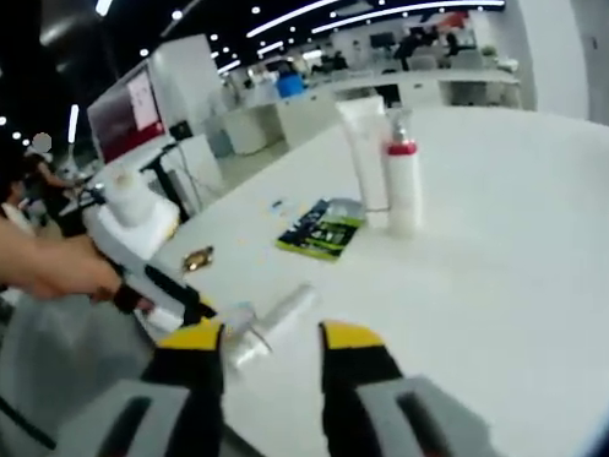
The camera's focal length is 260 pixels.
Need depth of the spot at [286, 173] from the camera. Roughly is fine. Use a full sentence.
In this image, the depth of the spot at [286, 173] is roughly 0.66 meters.

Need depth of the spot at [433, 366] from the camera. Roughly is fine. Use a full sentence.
In this image, the depth of the spot at [433, 366] is roughly 0.19 meters.

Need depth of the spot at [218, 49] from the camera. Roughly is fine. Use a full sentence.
In this image, the depth of the spot at [218, 49] is roughly 4.33 meters.

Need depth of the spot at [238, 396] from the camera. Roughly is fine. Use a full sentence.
In this image, the depth of the spot at [238, 396] is roughly 0.21 meters.

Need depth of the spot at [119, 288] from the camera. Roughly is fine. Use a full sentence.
In this image, the depth of the spot at [119, 288] is roughly 0.18 meters.

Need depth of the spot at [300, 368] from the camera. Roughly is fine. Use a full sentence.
In this image, the depth of the spot at [300, 368] is roughly 0.22 meters.

